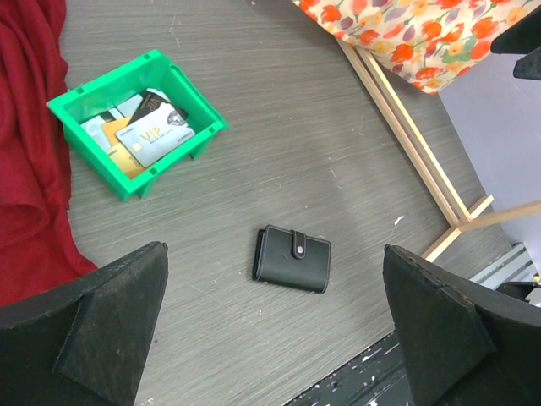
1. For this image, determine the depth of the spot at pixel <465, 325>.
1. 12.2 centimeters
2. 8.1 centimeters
2.
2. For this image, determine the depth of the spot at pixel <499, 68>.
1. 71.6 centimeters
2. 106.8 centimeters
1.
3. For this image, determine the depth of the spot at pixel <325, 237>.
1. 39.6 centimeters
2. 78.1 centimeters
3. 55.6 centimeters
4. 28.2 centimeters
3.
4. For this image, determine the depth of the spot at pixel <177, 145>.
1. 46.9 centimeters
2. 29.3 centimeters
1.
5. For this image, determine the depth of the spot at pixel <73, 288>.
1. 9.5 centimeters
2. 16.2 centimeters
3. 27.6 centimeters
1.
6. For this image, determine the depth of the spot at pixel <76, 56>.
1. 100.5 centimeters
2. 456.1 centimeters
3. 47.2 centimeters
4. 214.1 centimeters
3.
